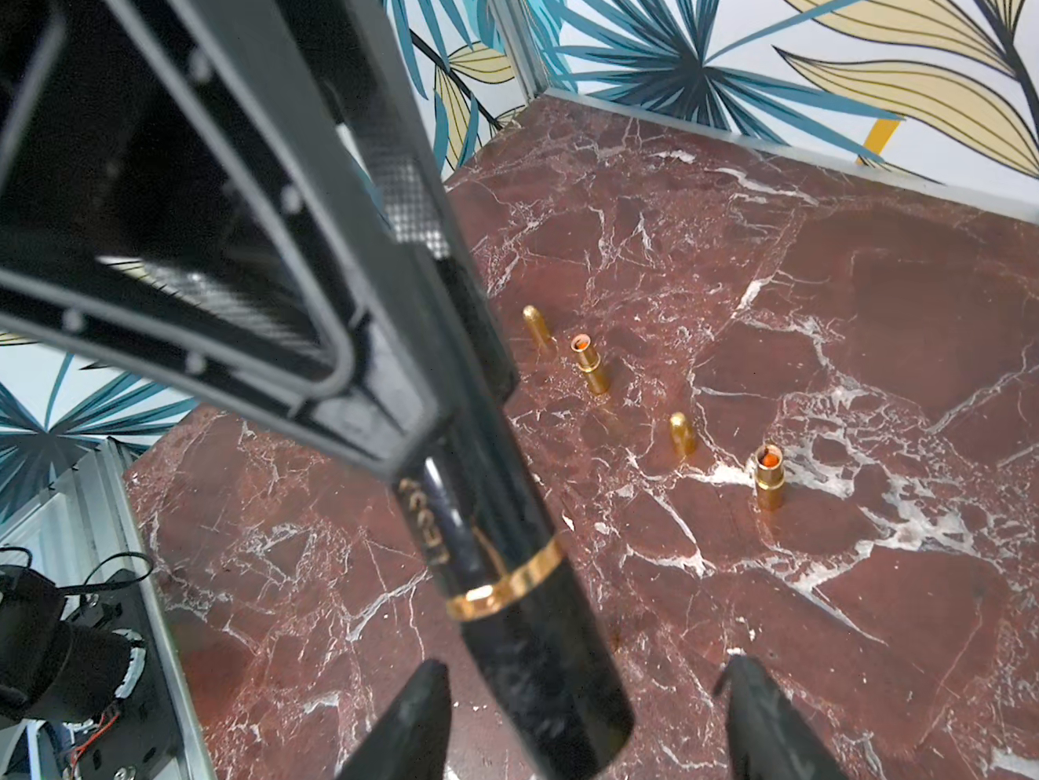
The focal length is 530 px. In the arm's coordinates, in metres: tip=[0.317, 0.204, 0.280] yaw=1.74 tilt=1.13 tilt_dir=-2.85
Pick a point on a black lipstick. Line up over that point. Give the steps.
Black lipstick: pixel (495, 563)
Where the gripper would land: (586, 685)
Gap right in the picture ≈ -0.005 m
Gap up in the picture ≈ 0.009 m
Picture right, in the arm's axes = (cos(yaw), sin(yaw)) = (cos(1.74), sin(1.74)) = (-0.168, 0.986)
Picture up, in the arm's axes = (-sin(yaw), cos(yaw)) = (-0.986, -0.168)
Move = gap right × picture right + gap up × picture up = -0.005 × (-0.168, 0.986) + 0.009 × (-0.986, -0.168) = (-0.008, -0.006) m
New position = tip + move = (0.317, 0.204) + (-0.008, -0.006) = (0.309, 0.198) m
Length of the move = √((-0.008)² + (-0.006)²) = 0.010 m
Lined up to begin with (within 0.02 m)? 0.010 < 0.02, so yes
